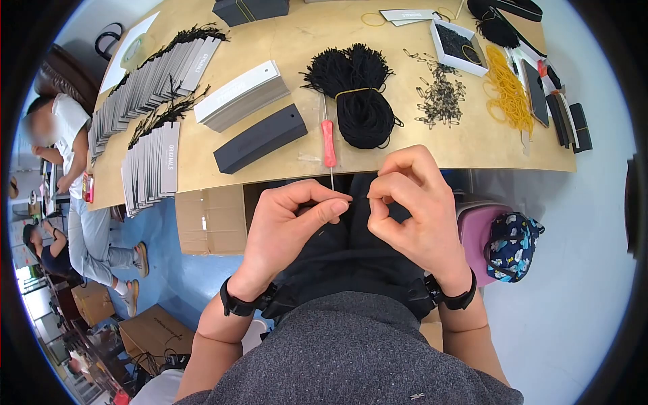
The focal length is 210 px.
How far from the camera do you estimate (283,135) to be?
0.801 ft

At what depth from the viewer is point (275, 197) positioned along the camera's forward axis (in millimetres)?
195

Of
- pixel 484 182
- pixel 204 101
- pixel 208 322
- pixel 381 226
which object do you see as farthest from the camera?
pixel 484 182

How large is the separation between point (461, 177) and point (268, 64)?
1023 millimetres

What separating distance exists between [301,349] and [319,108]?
0.307m

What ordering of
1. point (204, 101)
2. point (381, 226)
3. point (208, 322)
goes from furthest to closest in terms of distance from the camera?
point (208, 322)
point (204, 101)
point (381, 226)

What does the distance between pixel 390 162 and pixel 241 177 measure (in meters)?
0.207

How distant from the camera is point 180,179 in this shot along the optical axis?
288 mm

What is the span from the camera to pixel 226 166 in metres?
0.243

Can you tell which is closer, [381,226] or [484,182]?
[381,226]

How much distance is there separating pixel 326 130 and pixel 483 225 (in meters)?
0.575

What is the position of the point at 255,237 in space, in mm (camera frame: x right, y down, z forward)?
(-68, 29, 192)

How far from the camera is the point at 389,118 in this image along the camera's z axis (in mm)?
232

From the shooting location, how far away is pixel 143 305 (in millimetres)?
1031

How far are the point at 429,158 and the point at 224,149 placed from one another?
23.8 cm

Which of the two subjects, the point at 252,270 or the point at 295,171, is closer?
the point at 252,270

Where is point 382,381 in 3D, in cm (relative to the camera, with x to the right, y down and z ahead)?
(5.6, 17.2, 14.5)

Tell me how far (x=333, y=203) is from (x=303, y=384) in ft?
0.611

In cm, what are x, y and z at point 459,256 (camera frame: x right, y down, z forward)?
(14.2, 5.2, 18.2)

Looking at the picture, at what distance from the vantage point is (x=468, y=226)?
522mm

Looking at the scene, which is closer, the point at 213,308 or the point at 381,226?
the point at 381,226

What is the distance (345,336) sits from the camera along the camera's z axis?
0.737ft

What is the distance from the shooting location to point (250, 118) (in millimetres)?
272
